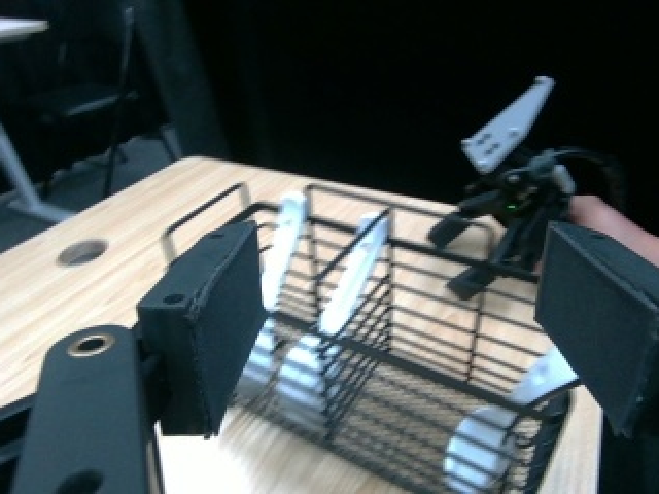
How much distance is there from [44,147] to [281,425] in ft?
7.93

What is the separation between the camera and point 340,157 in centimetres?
133.9

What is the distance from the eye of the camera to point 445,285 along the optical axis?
0.38 meters

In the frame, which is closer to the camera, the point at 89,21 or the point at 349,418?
the point at 349,418

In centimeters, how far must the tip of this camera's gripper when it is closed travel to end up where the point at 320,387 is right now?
15.1

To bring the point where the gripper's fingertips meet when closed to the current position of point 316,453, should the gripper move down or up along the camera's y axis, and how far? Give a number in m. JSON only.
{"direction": "down", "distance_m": 0.124}

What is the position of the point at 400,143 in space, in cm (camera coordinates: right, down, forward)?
(18.8, -27.3, 116.5)

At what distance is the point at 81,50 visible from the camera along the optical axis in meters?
2.24

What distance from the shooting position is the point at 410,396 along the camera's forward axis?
0.31m

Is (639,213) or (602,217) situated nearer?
(602,217)

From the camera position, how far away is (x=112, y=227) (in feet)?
1.79

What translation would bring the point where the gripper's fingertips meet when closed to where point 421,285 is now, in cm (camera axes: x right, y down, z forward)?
(6.9, 2.9, 31.1)

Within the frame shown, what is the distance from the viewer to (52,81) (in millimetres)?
2198

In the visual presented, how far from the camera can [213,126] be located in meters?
1.58

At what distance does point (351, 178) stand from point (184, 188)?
79.1 cm

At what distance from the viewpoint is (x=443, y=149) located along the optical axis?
3.559 ft

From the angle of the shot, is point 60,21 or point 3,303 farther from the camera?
point 60,21

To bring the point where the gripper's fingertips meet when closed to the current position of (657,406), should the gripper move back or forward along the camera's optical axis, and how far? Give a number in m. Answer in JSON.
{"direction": "back", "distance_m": 0.043}

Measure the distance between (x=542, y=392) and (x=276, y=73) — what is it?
1.34 metres

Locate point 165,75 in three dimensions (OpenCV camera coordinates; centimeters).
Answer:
(-51.7, -54.6, 145.8)

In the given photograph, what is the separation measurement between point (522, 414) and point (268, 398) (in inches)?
6.54

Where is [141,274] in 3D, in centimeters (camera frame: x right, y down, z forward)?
(-18.7, 2.8, 46.2)

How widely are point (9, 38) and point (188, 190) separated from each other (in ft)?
4.36

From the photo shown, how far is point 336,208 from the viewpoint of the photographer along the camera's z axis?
54.3 centimetres

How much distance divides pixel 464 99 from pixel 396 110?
0.19 m

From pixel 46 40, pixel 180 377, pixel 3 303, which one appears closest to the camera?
pixel 180 377

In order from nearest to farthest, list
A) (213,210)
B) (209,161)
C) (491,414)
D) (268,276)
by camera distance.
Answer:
1. (491,414)
2. (268,276)
3. (213,210)
4. (209,161)
